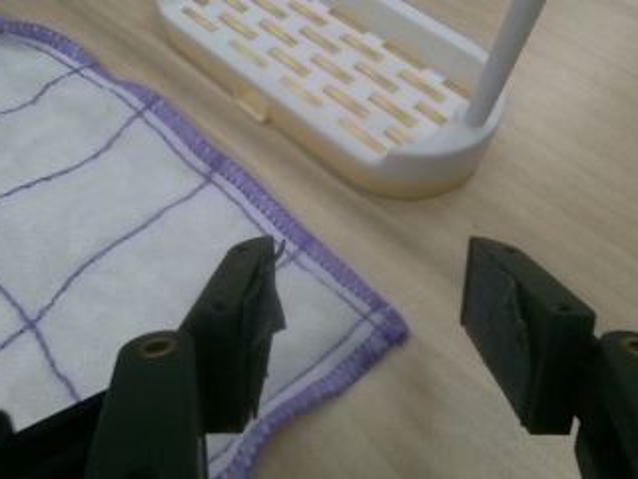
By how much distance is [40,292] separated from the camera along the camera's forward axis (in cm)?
14.9

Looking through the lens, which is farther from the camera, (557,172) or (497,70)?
(557,172)

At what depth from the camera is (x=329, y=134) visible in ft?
0.52

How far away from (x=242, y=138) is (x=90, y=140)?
62 mm

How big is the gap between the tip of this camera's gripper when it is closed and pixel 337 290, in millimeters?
37

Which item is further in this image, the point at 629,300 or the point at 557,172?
the point at 557,172

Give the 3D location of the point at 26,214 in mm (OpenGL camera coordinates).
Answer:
(-109, 9, -164)

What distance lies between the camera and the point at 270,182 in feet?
0.55

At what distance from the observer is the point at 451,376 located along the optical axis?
13.3 cm

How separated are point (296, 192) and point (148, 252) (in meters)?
0.06

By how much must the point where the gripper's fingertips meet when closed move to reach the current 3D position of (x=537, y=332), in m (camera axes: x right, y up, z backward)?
(0.025, -0.009, 0.041)

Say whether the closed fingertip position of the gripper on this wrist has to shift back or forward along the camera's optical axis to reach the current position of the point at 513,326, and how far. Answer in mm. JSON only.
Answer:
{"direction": "back", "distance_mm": 35}

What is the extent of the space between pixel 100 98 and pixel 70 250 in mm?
73

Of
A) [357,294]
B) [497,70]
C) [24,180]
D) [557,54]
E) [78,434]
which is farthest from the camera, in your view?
[557,54]

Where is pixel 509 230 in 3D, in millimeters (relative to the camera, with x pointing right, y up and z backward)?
(69, 3, -155)

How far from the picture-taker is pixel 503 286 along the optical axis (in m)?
0.08

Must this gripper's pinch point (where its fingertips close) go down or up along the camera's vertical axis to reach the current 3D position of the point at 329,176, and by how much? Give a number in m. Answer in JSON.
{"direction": "up", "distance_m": 0.031}

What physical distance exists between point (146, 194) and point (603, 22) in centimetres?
22.3

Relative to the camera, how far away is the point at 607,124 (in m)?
0.18

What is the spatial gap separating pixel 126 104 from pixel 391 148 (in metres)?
0.12

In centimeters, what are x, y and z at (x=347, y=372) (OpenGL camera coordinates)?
(0.9, -4.1, -13.4)

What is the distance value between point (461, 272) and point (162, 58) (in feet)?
0.53

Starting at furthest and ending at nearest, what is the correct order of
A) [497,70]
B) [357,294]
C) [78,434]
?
[357,294] > [497,70] > [78,434]

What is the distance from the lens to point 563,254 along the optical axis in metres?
0.15

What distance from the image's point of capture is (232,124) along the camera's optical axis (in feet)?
0.59

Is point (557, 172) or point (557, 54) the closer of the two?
point (557, 172)

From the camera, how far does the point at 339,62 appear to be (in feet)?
0.58
